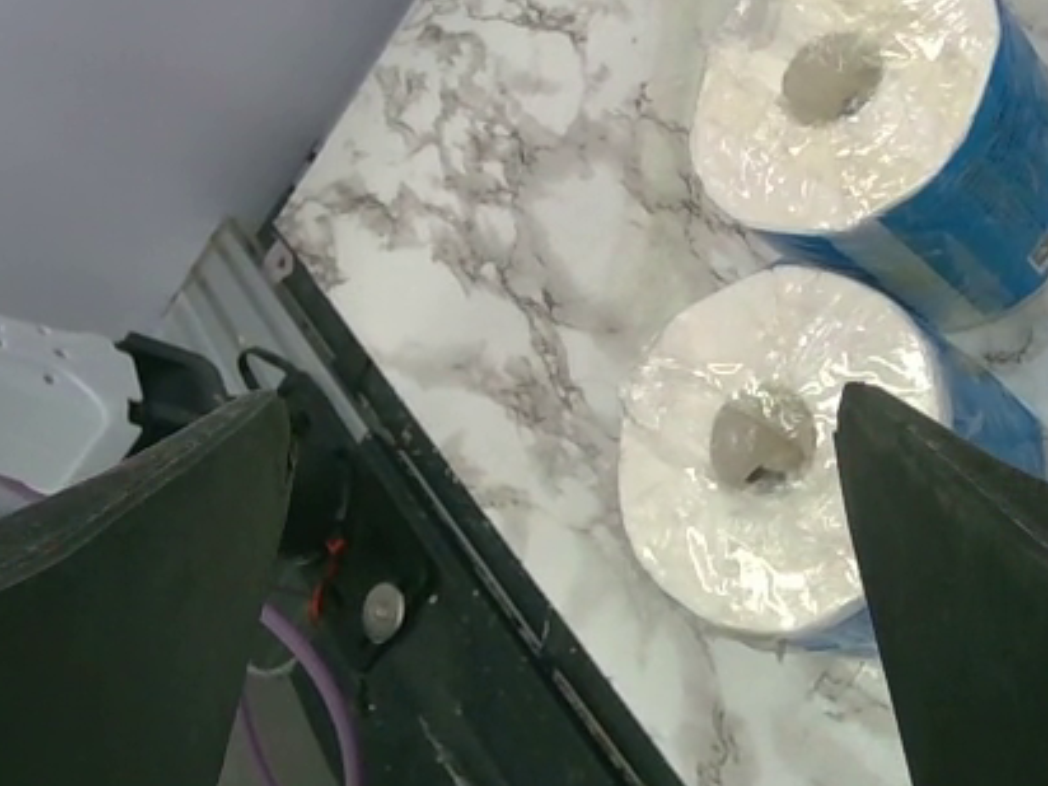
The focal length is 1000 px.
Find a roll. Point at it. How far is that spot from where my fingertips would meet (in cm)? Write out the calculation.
Where the fingertips would meet: pixel (558, 412), depth ~ 14.9 cm
Roll: pixel (731, 489), depth ~ 29.3 cm
Ahead = object depth - fingertip depth = 29.3 - 14.9 = 14.4 cm
Right of the fingertips ~ 4.5 cm
Down from the fingertips ~ 4.2 cm
Total distance = sqrt(ahead**2 + right**2 + down**2) = sqrt(14.4**2 + 4.5**2 + 4.2**2) = 15.7 cm
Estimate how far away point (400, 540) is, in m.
0.518
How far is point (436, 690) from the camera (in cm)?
47.5
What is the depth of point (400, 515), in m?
0.526
